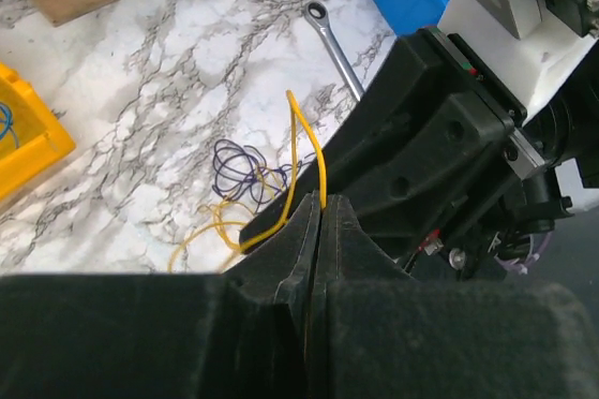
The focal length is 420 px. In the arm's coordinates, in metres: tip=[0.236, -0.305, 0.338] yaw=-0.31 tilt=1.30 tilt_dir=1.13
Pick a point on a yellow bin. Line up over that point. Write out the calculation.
Yellow bin: at (44, 139)
Where the gripper would land: (200, 284)
Gap right in the picture: about -0.151 m
Gap up in the picture: about 0.107 m
Picture right, in the arm's axes = (cos(yaw), sin(yaw)) = (cos(-0.31), sin(-0.31)) = (0.952, -0.305)
Picture up, in the arm's axes = (-sin(yaw), cos(yaw)) = (0.305, 0.952)
Move = gap right * picture right + gap up * picture up = -0.151 * (0.952, -0.305) + 0.107 * (0.305, 0.952) = (-0.111, 0.148) m
New position = tip + move = (0.236, -0.305) + (-0.111, 0.148) = (0.125, -0.157) m
Length of the move = sqrt((-0.111)^2 + 0.148^2) = 0.185 m
Lined up already (within 0.02 m)? 0.185 >= 0.02, so no
